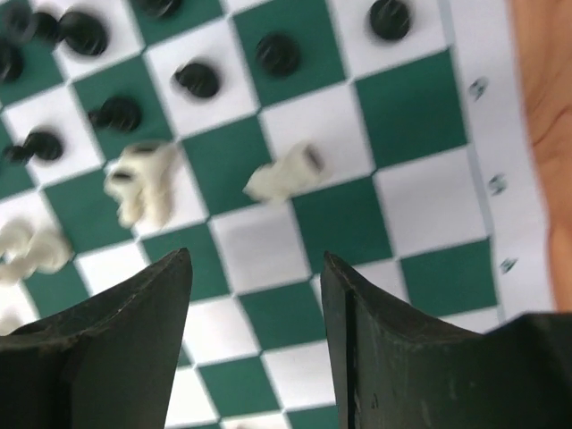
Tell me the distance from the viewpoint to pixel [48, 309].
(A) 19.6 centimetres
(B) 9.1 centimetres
(A)
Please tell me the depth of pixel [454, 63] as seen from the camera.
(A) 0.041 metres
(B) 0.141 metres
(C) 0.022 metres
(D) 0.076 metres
(B)
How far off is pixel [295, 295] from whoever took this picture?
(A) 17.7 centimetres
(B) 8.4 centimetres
(A)
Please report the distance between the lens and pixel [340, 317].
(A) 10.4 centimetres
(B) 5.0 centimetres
(A)
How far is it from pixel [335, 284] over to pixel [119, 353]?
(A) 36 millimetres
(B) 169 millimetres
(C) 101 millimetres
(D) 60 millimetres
(D)
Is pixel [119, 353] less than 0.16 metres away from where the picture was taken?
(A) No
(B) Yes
(B)
